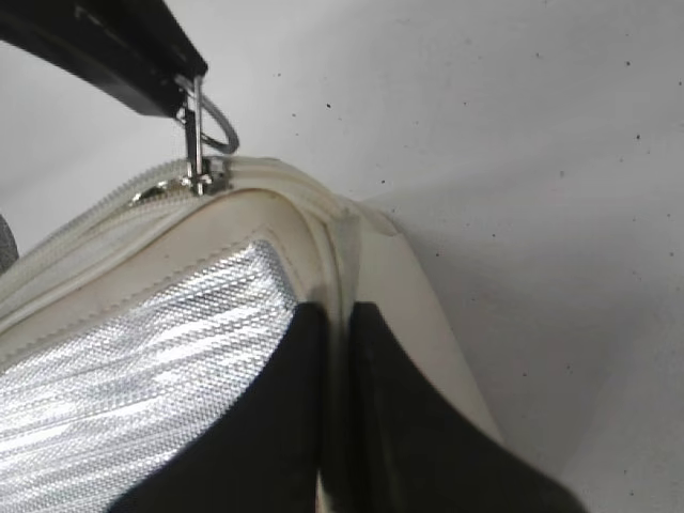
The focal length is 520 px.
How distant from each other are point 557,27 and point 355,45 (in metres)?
0.086

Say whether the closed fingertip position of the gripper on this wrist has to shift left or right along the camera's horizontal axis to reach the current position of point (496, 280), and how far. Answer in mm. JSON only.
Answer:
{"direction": "right", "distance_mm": 67}

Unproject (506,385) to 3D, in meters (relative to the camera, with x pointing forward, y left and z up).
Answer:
(0.228, -0.070, -0.064)

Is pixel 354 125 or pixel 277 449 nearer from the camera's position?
pixel 277 449

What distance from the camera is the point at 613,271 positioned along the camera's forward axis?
213mm

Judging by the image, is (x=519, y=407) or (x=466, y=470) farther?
(x=519, y=407)

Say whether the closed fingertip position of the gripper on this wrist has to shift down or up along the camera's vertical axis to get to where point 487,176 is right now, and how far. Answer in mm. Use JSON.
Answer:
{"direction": "up", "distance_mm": 51}

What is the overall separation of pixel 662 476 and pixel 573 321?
68 millimetres

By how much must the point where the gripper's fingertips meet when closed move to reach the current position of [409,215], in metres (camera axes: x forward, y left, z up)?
(0.118, -0.031, 0.035)

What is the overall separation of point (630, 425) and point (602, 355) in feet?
0.096

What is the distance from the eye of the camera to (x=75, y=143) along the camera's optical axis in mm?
297

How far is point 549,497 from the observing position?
2.18 inches

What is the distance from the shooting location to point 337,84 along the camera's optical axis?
9.69 inches

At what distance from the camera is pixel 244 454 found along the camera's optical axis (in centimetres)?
6.6

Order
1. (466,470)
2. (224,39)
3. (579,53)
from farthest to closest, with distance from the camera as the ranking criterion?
(224,39) → (579,53) → (466,470)

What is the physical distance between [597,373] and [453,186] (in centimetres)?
9.7

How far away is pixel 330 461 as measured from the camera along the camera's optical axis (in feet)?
0.329

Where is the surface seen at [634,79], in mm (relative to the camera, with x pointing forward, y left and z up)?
(206, -113, 61)

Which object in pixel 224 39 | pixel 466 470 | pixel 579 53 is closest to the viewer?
pixel 466 470

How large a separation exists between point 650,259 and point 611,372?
48 mm

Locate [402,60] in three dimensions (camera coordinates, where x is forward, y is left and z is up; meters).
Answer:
(0.236, -0.026, 0.079)

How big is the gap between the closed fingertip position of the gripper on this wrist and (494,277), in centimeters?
12.7

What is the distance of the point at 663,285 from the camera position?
0.680ft

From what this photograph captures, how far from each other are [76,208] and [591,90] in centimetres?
27.0

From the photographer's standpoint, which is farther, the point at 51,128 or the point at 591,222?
the point at 51,128

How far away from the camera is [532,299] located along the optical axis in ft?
0.735

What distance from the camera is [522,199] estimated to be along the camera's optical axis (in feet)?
0.732
